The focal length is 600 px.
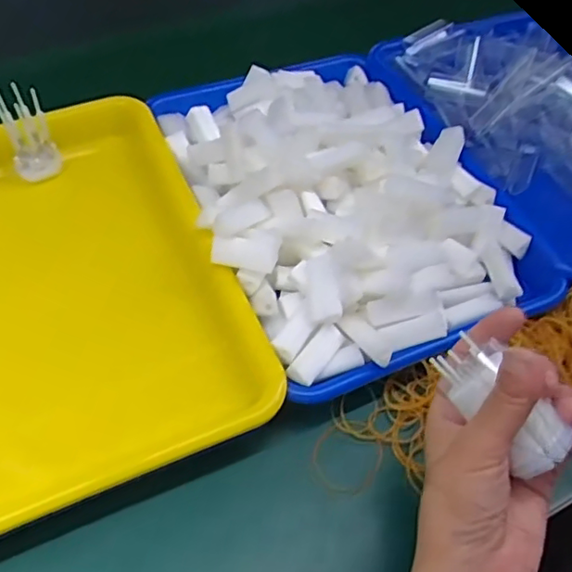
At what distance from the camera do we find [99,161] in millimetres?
527

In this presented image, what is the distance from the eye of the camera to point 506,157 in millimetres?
548

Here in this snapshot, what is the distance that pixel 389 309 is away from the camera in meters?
0.41

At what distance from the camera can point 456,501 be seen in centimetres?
27.5

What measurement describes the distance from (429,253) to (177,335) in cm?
20.5

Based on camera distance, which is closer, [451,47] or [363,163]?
[363,163]

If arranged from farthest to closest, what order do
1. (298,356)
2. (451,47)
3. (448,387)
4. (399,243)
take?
(451,47)
(399,243)
(298,356)
(448,387)

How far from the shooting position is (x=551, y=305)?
17.55 inches

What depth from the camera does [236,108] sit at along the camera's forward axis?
55.6 cm

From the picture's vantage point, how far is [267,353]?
16.32 inches

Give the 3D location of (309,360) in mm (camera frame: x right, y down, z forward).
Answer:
(15, 49, 397)

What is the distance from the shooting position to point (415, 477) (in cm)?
39.1

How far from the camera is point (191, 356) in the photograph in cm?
47.1

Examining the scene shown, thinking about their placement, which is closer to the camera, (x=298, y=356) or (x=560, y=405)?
(x=560, y=405)

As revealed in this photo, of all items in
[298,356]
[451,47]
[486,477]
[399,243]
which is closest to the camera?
[486,477]

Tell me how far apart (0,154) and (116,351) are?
18.9 cm

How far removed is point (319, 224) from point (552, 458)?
221 millimetres

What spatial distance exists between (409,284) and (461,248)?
0.252 feet

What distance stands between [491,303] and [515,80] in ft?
0.81

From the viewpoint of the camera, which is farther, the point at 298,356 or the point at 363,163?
the point at 363,163

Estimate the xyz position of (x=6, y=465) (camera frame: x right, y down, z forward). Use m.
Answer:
(-0.225, 0.145, 0.489)

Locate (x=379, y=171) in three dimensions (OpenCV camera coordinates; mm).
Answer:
(74, -91, 476)

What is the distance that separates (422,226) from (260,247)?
0.400 feet
